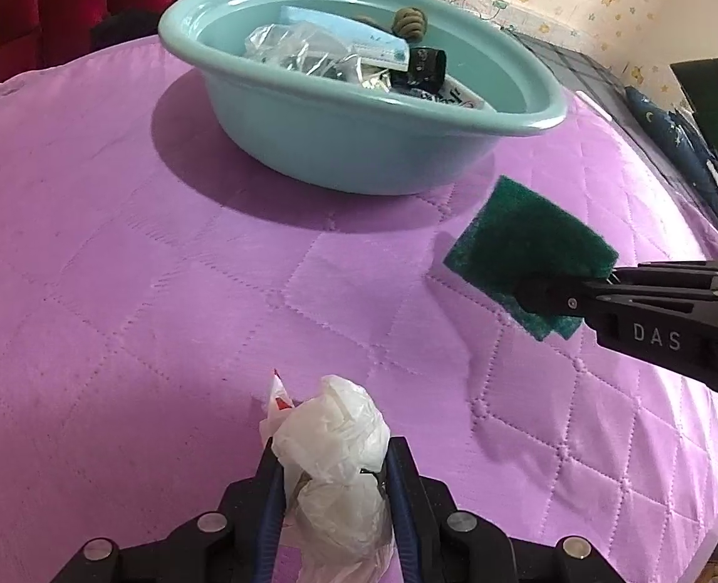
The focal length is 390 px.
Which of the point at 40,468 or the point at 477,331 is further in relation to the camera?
the point at 477,331

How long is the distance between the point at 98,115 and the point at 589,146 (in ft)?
1.604

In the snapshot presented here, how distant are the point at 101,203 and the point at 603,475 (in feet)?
1.142

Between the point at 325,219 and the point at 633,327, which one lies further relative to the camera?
the point at 325,219

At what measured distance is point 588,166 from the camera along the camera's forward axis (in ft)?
1.120

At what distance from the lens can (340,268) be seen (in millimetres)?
209

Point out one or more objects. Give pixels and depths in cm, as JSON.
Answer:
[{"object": "purple quilted cover", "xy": [89, 305], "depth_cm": 16.3}, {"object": "crumpled white plastic bag", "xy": [334, 481], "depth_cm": 8.8}]

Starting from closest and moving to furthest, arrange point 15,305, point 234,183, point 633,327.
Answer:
1. point 633,327
2. point 15,305
3. point 234,183

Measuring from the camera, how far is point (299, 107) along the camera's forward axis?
0.159m

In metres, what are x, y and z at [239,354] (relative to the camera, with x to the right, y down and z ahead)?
(-0.055, 0.029, 0.171)

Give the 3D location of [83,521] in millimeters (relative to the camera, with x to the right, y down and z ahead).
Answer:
(-119, 94, 112)

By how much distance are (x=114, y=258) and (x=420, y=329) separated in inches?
6.74

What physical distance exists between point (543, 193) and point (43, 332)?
1.188ft

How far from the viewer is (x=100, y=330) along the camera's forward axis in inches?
6.25

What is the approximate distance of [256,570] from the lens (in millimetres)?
58

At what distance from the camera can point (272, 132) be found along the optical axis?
187 millimetres

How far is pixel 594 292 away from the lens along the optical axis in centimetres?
14.9

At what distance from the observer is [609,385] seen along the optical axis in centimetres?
21.1
